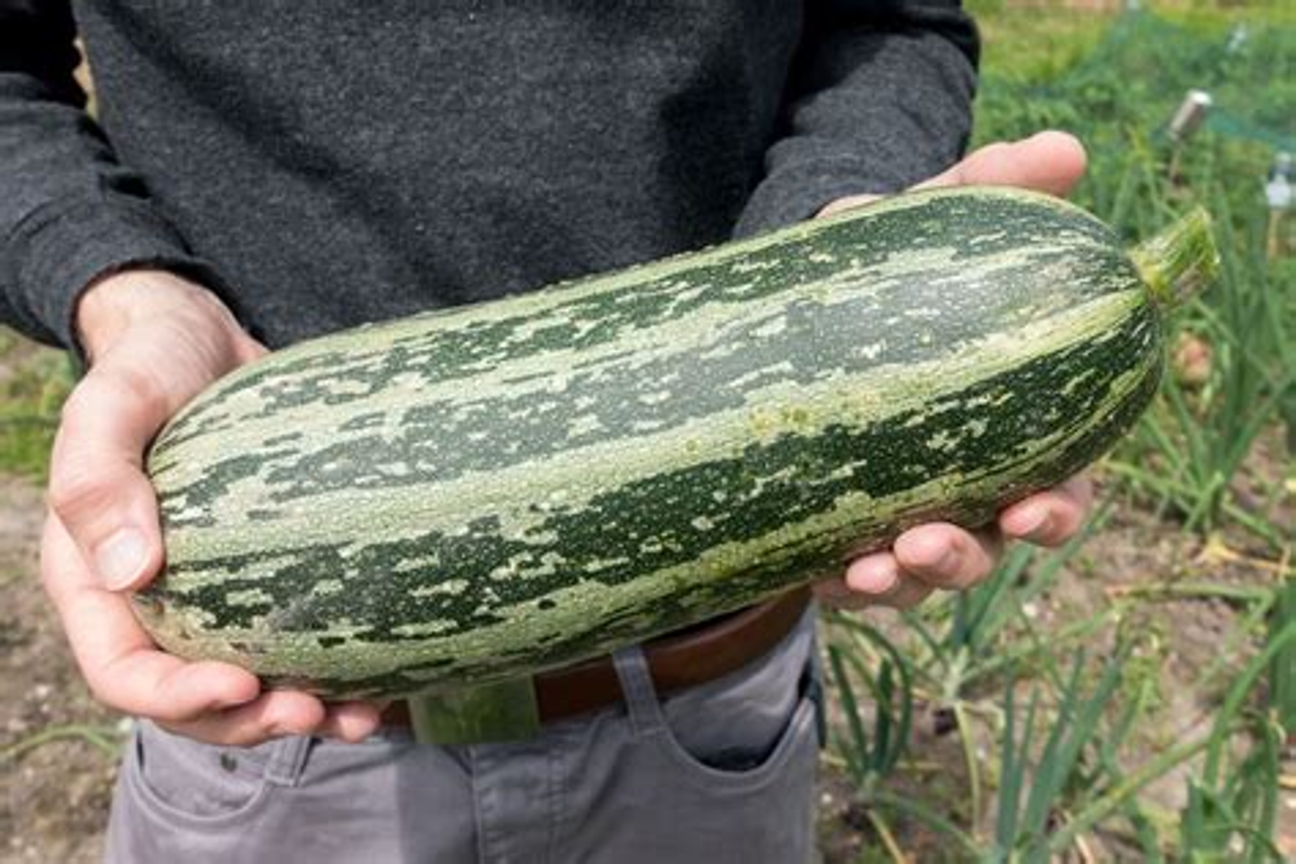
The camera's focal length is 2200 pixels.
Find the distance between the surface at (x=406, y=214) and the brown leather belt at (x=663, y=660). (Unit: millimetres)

Roughly 236 mm in a straight line.

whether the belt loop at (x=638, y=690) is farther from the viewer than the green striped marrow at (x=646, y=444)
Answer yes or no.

yes

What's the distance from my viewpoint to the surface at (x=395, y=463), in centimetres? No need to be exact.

About 86 cm.

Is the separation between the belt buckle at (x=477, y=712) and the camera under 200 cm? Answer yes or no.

yes

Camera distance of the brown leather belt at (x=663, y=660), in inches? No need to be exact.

The depth is 40 in.

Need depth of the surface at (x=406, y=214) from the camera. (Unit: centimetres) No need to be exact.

100 cm, roughly.

